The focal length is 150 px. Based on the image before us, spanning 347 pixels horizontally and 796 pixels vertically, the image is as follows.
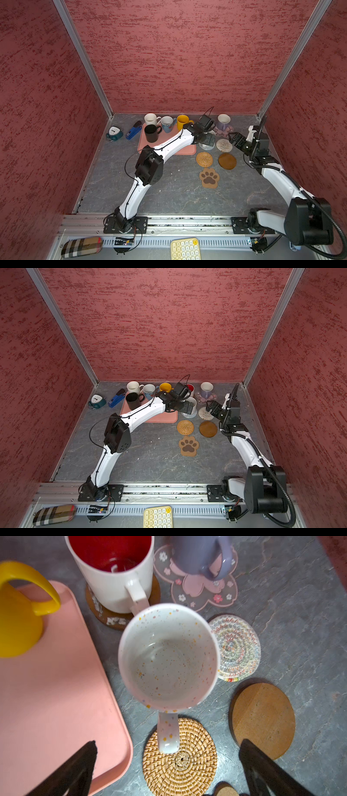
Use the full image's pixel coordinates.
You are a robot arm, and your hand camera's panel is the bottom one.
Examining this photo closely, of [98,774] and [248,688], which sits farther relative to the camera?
[248,688]

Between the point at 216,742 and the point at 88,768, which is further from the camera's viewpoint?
the point at 216,742

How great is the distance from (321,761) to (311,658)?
0.537 feet

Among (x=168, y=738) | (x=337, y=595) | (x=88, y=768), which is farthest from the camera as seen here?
(x=337, y=595)

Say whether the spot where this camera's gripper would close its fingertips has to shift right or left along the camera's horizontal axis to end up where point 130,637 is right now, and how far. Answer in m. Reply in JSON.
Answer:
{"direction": "left", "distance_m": 0.034}

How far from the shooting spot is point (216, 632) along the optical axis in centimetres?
24.3

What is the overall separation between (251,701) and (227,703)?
1.40 inches

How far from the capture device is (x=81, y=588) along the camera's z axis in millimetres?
217

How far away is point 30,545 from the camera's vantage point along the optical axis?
212 millimetres

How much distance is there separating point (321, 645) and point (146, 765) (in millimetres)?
364

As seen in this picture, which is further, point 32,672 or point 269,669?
point 269,669

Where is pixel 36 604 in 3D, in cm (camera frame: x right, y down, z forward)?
(-17.0, -7.2, 17.5)

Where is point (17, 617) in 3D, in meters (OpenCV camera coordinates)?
(-0.168, -0.049, 0.152)

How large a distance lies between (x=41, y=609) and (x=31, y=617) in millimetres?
15

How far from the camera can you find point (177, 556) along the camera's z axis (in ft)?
0.736

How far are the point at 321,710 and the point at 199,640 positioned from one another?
0.280 m

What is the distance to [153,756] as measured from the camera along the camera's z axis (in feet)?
0.662

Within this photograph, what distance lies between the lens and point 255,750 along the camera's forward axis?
0.272 feet

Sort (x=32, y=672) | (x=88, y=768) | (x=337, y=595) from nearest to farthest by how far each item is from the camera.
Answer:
(x=88, y=768) < (x=32, y=672) < (x=337, y=595)

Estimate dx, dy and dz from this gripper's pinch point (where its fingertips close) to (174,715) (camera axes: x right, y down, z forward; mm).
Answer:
(4, -9, 38)

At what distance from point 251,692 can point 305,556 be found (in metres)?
0.296

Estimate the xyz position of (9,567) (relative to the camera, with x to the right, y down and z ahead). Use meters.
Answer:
(-0.145, -0.082, 0.124)

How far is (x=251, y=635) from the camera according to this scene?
0.254m

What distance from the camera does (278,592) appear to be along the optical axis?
11.16 inches

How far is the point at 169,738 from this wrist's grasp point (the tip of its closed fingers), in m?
0.031

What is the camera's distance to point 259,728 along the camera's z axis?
0.231 meters

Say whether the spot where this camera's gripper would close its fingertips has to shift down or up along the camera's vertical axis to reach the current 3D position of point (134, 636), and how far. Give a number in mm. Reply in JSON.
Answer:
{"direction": "up", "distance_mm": 75}
